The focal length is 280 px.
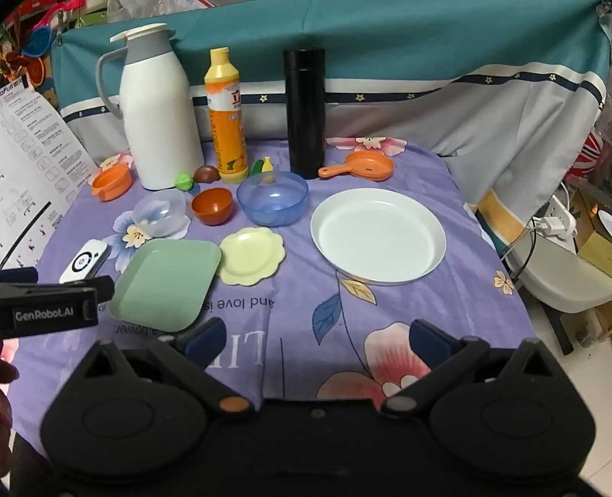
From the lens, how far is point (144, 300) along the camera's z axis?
0.31m

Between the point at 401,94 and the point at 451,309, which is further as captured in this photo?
the point at 401,94

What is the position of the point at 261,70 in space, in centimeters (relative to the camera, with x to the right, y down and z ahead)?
(-10.1, -33.3, 43.9)

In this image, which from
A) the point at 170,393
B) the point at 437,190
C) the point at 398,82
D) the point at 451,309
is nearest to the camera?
the point at 170,393

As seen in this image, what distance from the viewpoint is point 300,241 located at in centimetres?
38.7

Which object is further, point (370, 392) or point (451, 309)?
point (451, 309)

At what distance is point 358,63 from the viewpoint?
0.40 meters

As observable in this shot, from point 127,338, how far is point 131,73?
0.41 metres

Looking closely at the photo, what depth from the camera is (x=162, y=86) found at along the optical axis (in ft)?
1.20

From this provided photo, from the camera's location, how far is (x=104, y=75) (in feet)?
1.47

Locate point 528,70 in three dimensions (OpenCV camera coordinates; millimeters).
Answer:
(434, -371, 367)

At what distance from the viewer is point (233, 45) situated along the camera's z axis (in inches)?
15.13

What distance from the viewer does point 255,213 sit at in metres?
0.37

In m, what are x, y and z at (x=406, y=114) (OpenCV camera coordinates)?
(0.178, -0.273, 0.500)

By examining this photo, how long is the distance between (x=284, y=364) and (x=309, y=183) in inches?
12.41

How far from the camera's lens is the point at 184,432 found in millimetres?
42

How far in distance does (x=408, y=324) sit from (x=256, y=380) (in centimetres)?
17.2

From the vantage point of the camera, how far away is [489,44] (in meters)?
0.31

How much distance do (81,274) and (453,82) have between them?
2.357ft

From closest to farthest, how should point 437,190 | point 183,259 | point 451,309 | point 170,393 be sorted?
1. point 170,393
2. point 451,309
3. point 183,259
4. point 437,190

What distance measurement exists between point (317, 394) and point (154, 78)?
0.51m

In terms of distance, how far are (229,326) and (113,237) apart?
289 millimetres

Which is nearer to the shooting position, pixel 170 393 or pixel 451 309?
pixel 170 393
